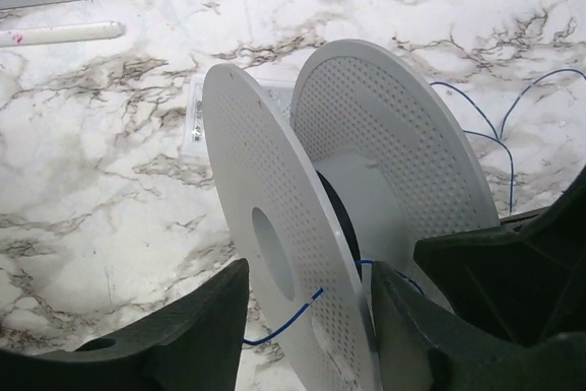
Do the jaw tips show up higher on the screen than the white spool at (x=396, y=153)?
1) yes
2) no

2

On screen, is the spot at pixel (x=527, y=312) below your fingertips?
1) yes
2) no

1

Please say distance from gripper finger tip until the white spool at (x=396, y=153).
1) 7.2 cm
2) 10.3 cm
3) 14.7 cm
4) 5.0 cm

1

